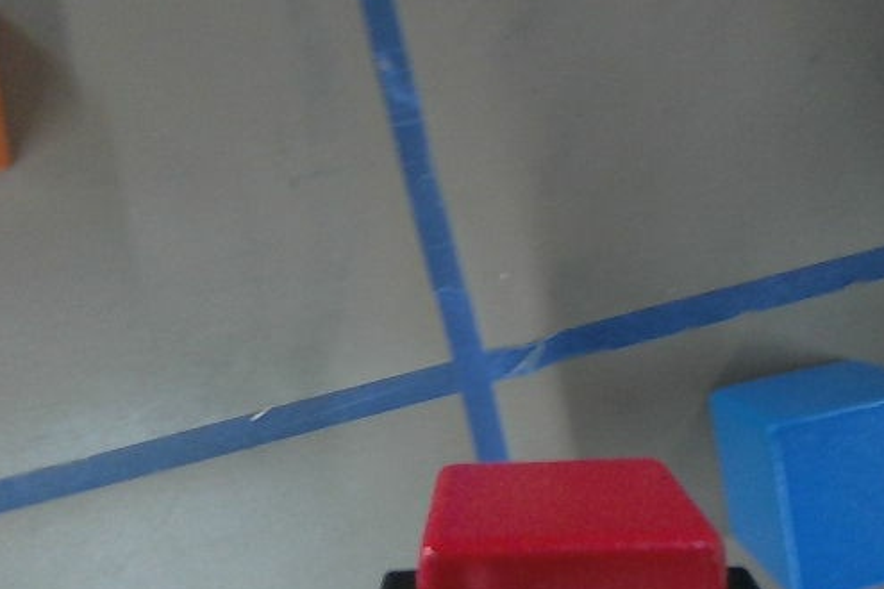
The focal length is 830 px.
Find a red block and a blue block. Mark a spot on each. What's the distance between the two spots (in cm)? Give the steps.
Red block: pixel (574, 582), depth ≈ 13.8 cm
Blue block: pixel (840, 452), depth ≈ 21.1 cm
Offset across the image ≈ 7.4 cm
Depth offset = 21.1 − 13.8 = 7.3 cm
Distance = √(offset across the image² + depth offset²) = √(7.4² + 7.3²) = 10.4 cm
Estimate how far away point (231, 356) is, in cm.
24.9
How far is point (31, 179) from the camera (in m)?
0.240
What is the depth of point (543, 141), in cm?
24.9
